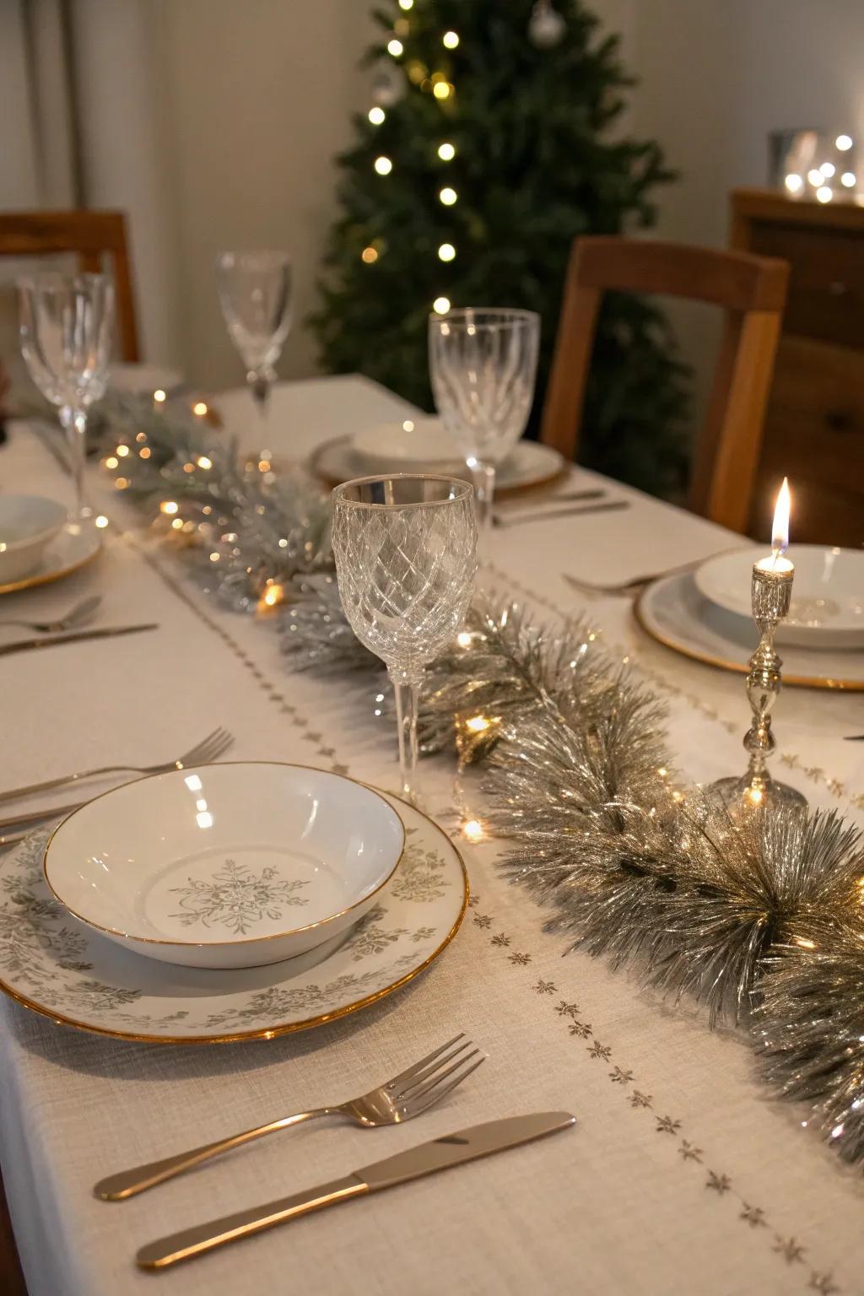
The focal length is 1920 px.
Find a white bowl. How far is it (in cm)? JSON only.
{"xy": [225, 862], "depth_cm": 107.8}
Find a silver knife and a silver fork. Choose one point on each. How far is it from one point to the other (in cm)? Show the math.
Silver knife: pixel (356, 1186), depth ≈ 86.8 cm
Silver fork: pixel (358, 1111), depth ≈ 91.1 cm
Gap in the image plane ≈ 2.4 cm
Depth gap = 91.1 - 86.8 = 4.3 cm
Distance = √(gap in the image plane² + depth gap²) = √(2.4² + 4.3²) = 4.9 cm
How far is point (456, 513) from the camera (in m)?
1.053
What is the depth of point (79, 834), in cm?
105.4
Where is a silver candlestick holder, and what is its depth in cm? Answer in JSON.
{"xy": [762, 693], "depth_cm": 107.6}
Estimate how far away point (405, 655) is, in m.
1.096
